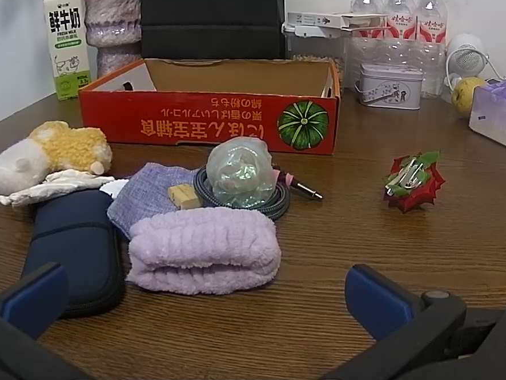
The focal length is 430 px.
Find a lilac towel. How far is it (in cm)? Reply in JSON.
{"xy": [215, 248], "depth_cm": 26.0}
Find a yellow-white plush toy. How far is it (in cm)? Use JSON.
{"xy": [53, 148], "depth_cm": 42.5}
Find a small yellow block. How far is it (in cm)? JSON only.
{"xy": [180, 194], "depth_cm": 38.2}
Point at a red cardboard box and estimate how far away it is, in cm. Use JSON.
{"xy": [151, 102], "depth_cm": 50.4}
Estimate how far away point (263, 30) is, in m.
0.684
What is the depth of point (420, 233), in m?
0.327
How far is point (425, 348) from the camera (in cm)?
6.6
